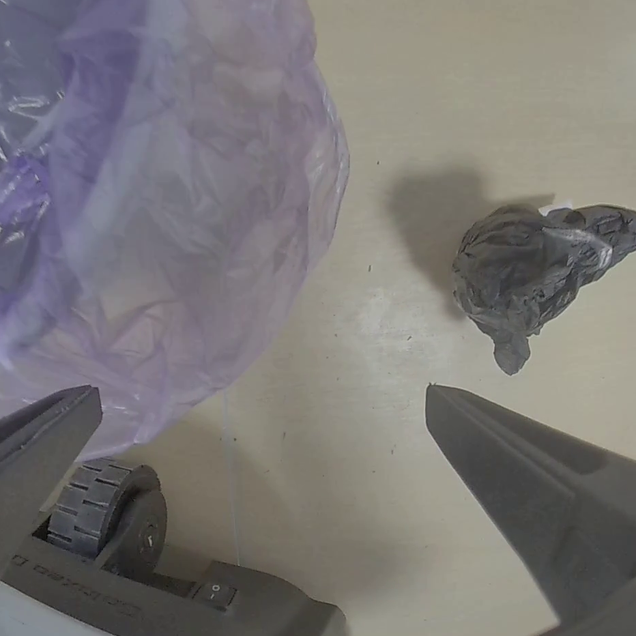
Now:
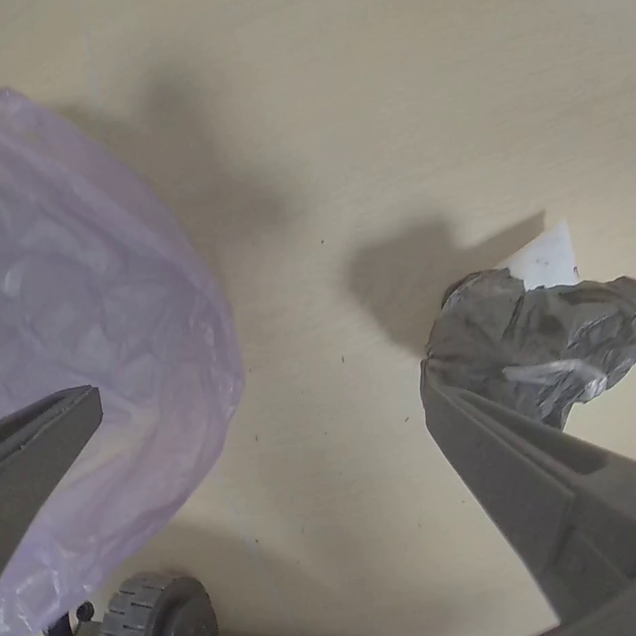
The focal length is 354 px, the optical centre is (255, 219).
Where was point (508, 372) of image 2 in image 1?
[544, 232]
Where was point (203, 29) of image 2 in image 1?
out of view
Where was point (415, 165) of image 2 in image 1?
[465, 125]
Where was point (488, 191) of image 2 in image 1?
[516, 164]
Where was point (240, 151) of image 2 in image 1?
[328, 72]
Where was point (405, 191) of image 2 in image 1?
[453, 142]
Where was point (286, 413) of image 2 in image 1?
[305, 307]
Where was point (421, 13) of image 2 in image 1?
[497, 16]
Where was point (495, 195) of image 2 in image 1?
[521, 169]
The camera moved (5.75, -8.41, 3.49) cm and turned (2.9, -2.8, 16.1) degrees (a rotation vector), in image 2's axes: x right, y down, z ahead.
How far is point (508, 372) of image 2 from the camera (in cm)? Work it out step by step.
Match in image 1: (544, 232)
Lens distortion: too large to triangulate
Depth ≈ 10.7 cm
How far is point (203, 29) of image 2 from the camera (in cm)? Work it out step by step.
Match in image 1: out of view, so can't triangulate
Depth ≈ 29.9 cm
